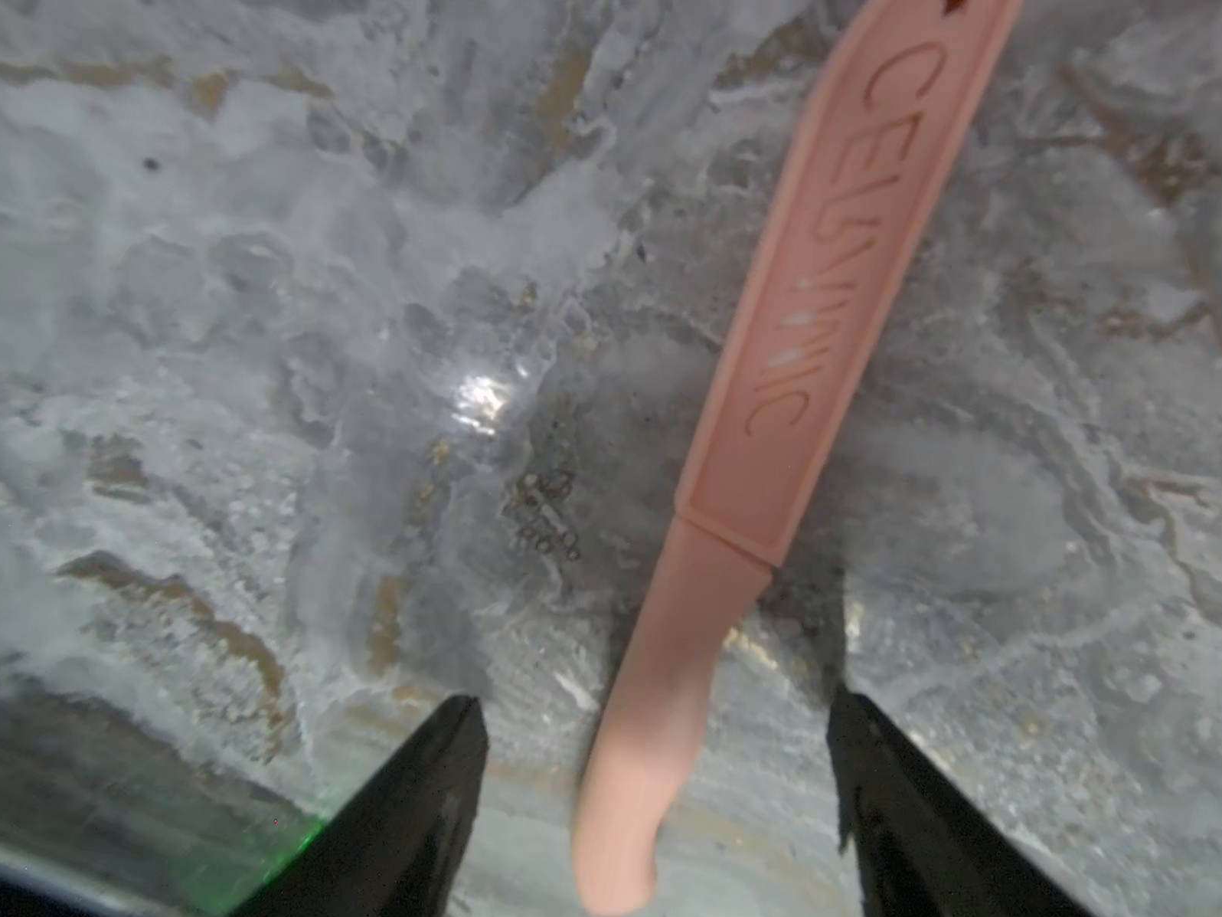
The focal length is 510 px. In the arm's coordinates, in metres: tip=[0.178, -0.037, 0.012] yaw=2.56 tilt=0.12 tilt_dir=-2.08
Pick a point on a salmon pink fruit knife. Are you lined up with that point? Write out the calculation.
Salmon pink fruit knife: pixel (907, 71)
Where the gripper would land: (659, 713)
Error right in the image ≈ 0.031 m
Error up in the image ≈ 0.097 m
Image right, in the arm's axes = (cos(yaw), sin(yaw)) = (cos(2.56), sin(2.56)) = (-0.836, 0.549)
Image up, in the arm's axes = (-sin(yaw), cos(yaw)) = (-0.549, -0.836)
Move = error right × image right + error up × image up = 0.031 × (-0.836, 0.549) + 0.097 × (-0.549, -0.836) = (-0.079, -0.064) m
Target = tip + move = (0.178, -0.037) + (-0.079, -0.064) = (0.099, -0.101) m
Distance to move = √((-0.079)² + (-0.064)²) = 0.102 m
Lined up (within 0.02 m)? 0.102 ≥ 0.02, so no
